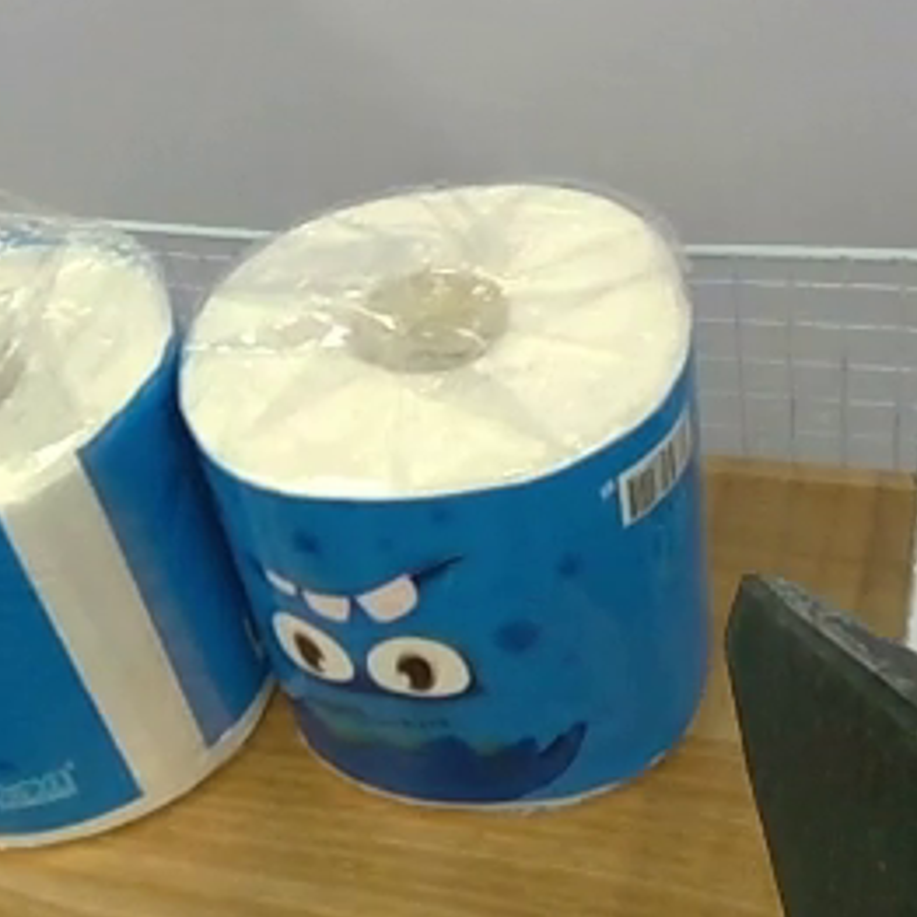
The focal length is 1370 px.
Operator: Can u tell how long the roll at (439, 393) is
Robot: It measures roughly 138mm.
